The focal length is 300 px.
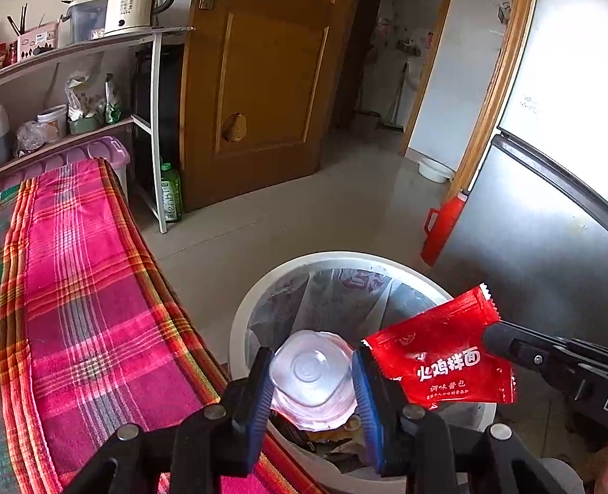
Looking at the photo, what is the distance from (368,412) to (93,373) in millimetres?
149

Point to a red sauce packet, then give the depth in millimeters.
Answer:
[441, 352], 157 millimeters

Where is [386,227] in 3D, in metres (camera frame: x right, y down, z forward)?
(0.384, -0.094, 1.341)

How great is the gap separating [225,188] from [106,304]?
1.12 metres

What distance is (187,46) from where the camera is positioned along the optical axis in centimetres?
75.4

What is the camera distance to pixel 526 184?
0.45m

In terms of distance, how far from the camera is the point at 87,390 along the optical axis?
0.379 ft

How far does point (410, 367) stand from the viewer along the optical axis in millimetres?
168

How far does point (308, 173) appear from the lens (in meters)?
1.60

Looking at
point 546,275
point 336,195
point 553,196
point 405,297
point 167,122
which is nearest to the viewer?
point 405,297

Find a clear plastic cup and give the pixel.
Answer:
[311,376]

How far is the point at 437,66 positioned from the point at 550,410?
232.1 cm

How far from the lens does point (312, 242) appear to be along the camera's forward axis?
45.11 inches

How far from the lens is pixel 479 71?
1.61 m

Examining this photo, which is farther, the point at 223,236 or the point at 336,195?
the point at 336,195

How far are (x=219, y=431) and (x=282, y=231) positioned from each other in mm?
1110

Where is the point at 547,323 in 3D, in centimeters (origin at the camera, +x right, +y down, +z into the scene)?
(52.4, 14.8, 46.1)

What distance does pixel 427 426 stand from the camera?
0.06m

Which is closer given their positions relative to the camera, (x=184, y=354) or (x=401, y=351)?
(x=184, y=354)
